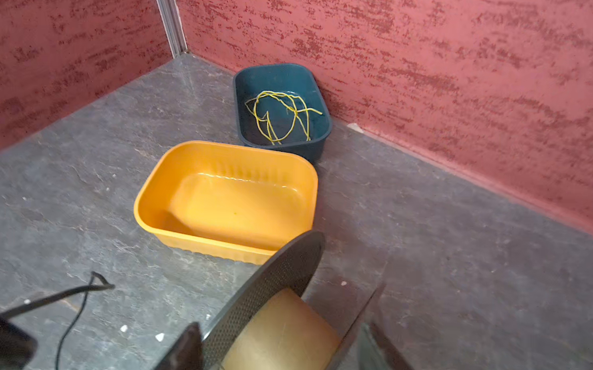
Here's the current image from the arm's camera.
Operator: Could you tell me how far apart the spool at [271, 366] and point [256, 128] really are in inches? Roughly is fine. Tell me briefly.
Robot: Somewhere around 17 inches.
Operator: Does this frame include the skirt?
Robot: No
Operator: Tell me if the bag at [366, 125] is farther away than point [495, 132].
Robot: I can't find the bag in this picture.
